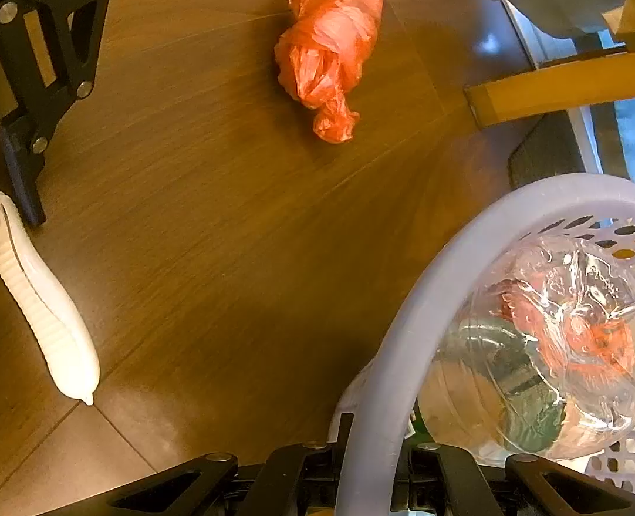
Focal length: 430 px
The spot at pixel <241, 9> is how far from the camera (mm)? approx. 277 mm
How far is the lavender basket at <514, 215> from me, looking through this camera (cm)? approx. 12.0 cm
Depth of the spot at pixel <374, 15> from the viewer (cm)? approx. 26.7 cm
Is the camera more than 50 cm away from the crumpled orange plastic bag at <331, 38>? no
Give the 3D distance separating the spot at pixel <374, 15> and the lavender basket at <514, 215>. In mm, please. approx. 213 mm
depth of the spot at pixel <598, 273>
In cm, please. approx. 15.7 cm
